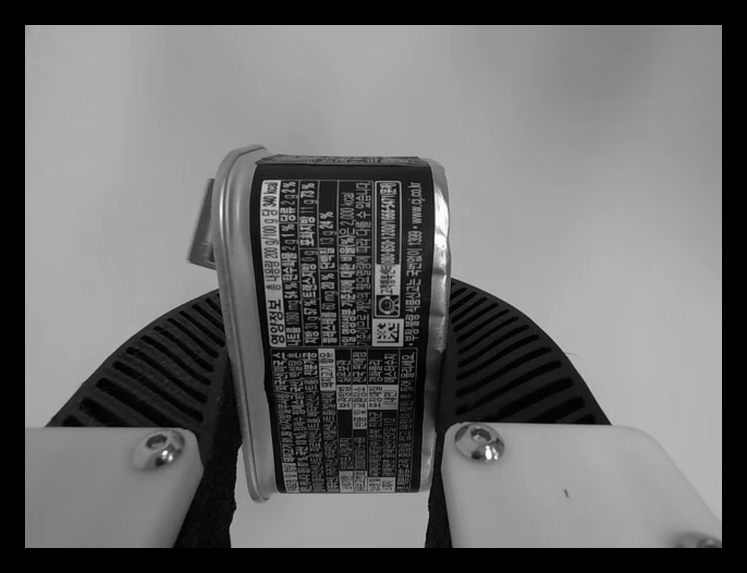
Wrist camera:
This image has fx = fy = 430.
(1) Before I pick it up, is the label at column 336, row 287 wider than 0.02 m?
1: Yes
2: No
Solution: 1
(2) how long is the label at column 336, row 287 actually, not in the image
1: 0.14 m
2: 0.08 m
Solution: 2
